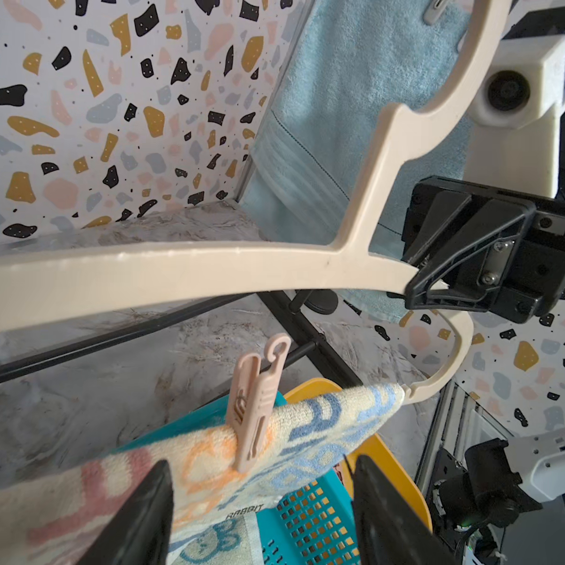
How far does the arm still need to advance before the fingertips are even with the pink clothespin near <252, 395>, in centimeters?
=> 4.7 cm
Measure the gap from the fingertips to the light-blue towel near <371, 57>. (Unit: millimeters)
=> 386 mm
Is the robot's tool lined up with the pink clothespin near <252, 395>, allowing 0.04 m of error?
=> yes
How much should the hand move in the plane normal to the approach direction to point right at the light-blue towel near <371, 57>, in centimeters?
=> 11.6 cm right and 14.6 cm up
